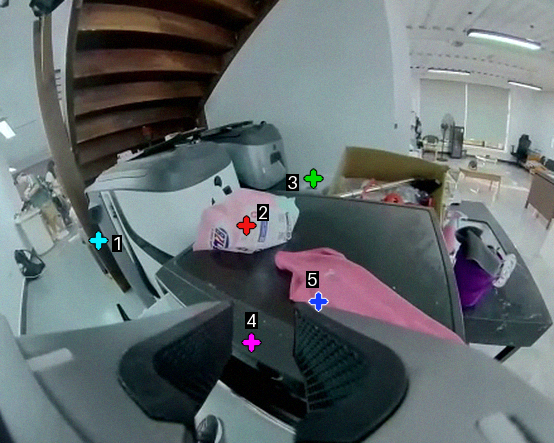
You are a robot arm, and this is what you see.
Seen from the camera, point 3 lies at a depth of 133.4 centimetres.
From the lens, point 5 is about 28.9 centimetres away.
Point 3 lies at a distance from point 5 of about 114.8 centimetres.
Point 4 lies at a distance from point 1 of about 170.8 centimetres.
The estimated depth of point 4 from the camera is 25.5 centimetres.
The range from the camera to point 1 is 119.3 centimetres.
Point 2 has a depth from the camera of 37.0 centimetres.
